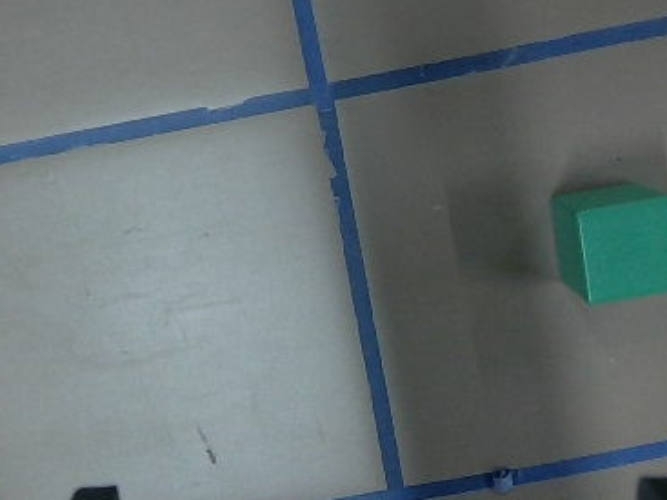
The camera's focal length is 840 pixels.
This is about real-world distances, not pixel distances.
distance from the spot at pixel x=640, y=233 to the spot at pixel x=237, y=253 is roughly 212 millimeters
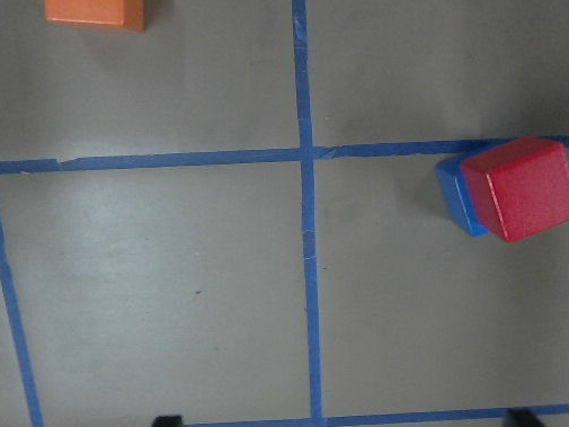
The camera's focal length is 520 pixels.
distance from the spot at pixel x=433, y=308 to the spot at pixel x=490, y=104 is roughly 170 millimeters
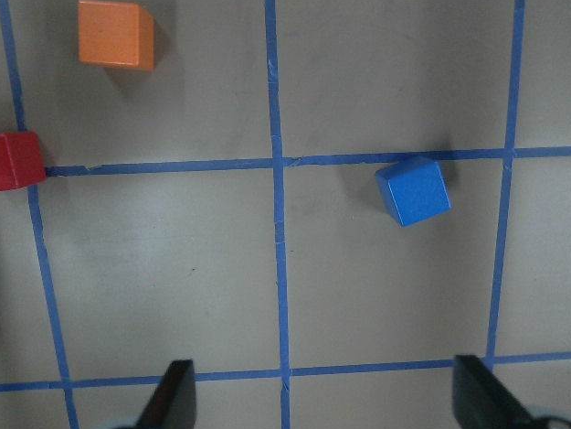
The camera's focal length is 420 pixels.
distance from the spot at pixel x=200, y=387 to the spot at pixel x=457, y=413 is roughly 397 millimeters
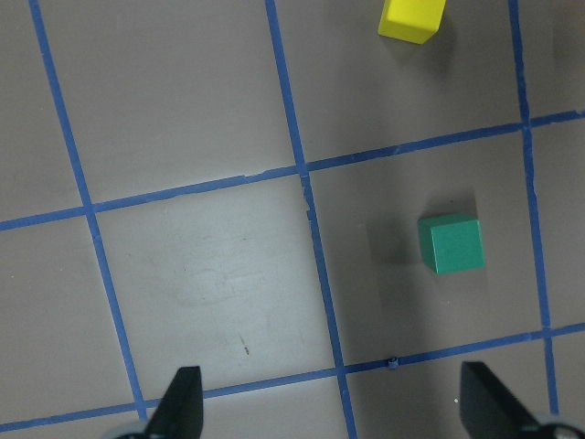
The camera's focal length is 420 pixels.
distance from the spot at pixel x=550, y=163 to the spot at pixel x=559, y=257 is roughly 106 millimeters
